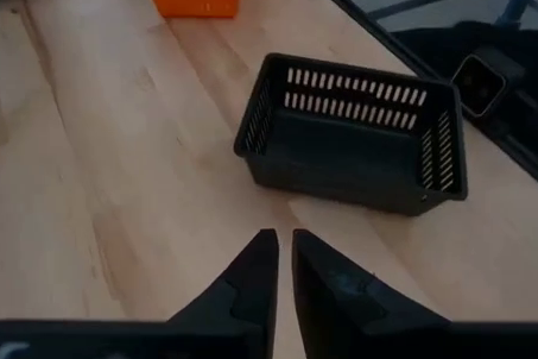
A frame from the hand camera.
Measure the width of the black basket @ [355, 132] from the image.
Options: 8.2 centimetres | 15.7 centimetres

15.7 centimetres

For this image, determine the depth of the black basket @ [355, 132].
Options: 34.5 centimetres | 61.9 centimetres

34.5 centimetres

